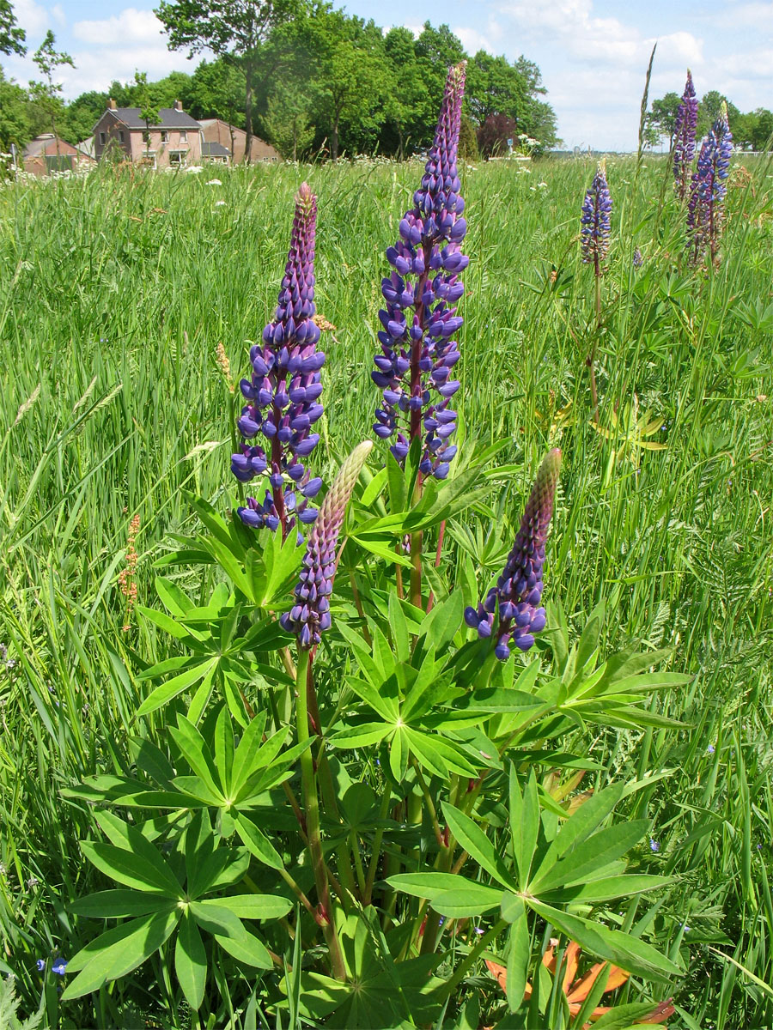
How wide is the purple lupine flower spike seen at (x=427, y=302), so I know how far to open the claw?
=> 69 mm
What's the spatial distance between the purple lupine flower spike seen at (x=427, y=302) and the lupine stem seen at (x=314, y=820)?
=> 481 mm
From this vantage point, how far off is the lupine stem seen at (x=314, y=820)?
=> 771 mm
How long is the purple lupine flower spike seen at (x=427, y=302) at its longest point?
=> 382 mm
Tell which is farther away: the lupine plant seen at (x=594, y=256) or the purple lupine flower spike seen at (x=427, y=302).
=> the lupine plant
